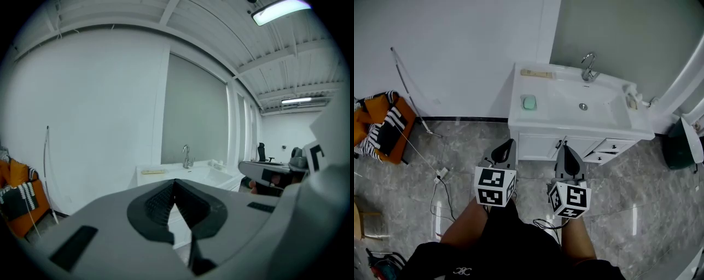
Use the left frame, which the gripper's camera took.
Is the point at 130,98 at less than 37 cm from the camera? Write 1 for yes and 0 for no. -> 0
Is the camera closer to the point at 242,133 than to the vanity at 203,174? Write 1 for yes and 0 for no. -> 0
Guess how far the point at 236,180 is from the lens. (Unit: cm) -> 56.5 cm
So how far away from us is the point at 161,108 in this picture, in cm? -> 78.0 cm
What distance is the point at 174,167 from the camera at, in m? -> 0.812 m
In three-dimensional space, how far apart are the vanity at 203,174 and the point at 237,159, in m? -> 1.250 m
